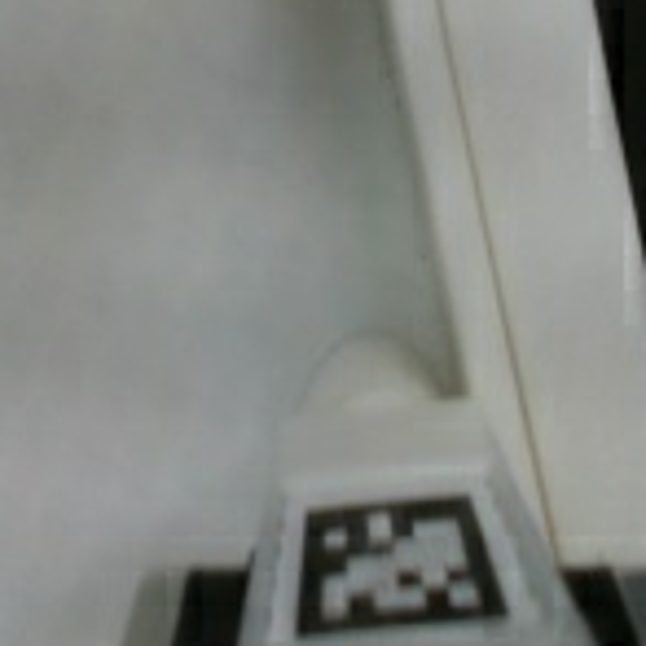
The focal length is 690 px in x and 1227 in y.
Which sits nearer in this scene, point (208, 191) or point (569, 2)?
point (569, 2)

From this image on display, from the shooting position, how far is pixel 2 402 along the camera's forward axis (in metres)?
0.134

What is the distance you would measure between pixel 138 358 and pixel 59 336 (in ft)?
0.049

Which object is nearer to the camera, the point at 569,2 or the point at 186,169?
the point at 569,2

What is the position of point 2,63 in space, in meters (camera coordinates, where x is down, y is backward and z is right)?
(-0.027, -0.127, -0.058)

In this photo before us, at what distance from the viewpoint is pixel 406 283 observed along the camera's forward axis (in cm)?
12.7

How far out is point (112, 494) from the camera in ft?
0.443

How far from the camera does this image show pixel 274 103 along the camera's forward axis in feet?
0.410

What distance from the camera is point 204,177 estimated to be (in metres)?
0.127

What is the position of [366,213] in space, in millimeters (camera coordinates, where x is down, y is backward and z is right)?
(-11, -126, 8)

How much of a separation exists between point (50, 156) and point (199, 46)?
0.030 metres

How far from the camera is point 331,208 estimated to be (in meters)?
0.127

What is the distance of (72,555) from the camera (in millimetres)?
137

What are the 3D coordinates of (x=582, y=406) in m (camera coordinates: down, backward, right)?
(0.007, -0.101, 0.038)

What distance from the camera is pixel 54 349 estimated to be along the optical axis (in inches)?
5.21

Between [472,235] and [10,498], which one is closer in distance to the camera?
[472,235]

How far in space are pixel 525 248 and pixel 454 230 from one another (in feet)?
0.034

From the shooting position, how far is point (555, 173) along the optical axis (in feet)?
0.321

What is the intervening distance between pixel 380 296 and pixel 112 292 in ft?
0.163
